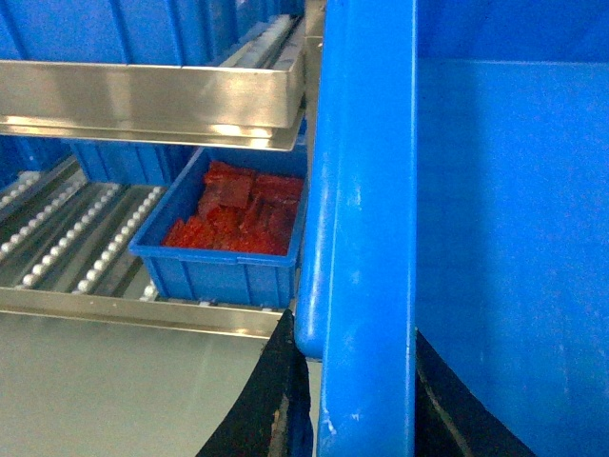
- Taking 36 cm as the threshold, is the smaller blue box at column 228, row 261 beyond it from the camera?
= yes
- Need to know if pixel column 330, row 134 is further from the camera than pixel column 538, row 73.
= no
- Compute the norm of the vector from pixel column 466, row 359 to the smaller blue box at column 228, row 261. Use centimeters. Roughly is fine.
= 64
